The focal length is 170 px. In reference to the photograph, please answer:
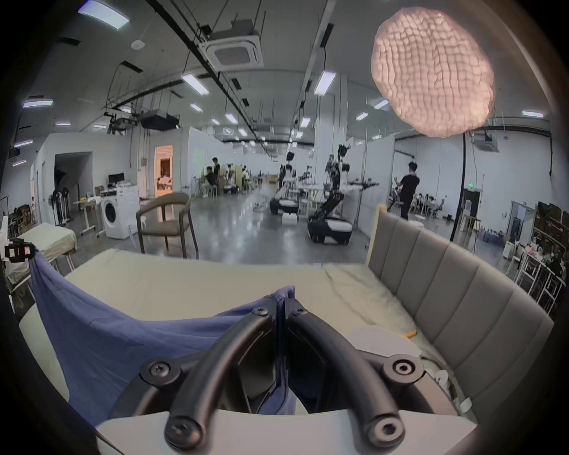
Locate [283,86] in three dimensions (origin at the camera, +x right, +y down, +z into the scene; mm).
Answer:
(-66, -5602, 5109)

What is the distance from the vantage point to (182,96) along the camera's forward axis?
4.740 meters

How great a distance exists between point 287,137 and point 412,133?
19.709ft

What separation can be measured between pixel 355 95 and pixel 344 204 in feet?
16.306

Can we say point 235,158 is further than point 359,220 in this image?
Yes

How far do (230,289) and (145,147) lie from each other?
27.708 ft

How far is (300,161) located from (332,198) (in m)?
5.286

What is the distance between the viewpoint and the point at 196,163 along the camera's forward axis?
6335 mm

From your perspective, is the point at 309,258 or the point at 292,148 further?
the point at 292,148

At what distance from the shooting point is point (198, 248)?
7.063 ft

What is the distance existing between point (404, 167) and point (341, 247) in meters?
7.740

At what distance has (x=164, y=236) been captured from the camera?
54.71 inches

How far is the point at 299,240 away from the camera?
8.612 feet

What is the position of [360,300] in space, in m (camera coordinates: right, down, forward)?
(0.343, 0.330, 0.673)

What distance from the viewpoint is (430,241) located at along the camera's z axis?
50.0cm

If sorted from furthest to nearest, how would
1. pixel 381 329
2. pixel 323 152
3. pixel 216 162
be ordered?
1. pixel 216 162
2. pixel 323 152
3. pixel 381 329

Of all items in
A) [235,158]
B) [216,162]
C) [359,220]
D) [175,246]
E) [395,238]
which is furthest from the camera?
[235,158]

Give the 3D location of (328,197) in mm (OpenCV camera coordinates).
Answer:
(674, -471, 2536)

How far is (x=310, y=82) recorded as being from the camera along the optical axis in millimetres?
4686

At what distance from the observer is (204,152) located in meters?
6.637

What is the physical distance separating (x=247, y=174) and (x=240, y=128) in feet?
7.625

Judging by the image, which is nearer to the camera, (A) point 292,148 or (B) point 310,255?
(B) point 310,255

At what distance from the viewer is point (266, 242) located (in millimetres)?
2517
